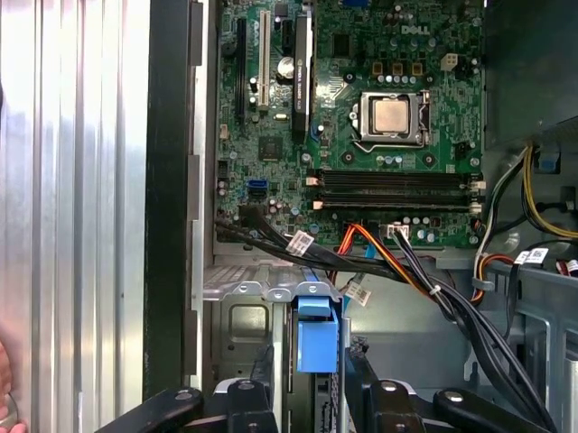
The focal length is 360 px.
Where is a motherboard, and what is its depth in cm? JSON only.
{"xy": [272, 152], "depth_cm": 32.6}
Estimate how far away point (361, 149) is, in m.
0.33
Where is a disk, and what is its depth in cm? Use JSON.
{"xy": [316, 329], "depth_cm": 18.6}
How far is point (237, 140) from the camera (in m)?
0.33
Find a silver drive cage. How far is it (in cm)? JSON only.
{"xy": [242, 294], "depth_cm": 18.5}
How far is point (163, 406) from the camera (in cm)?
9.9
